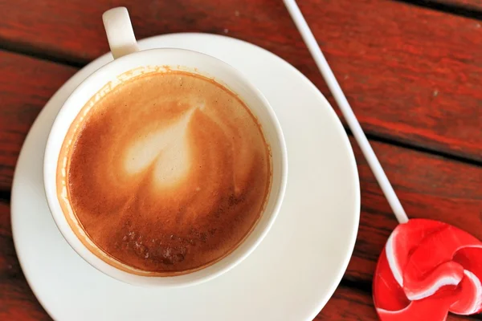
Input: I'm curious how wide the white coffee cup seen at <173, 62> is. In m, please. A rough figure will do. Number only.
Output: 0.09
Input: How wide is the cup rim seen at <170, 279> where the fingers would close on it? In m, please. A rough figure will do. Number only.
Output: 0.09
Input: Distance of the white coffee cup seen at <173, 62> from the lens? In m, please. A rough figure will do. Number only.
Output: 0.29
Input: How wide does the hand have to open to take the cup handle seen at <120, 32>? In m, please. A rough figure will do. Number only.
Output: 0.01
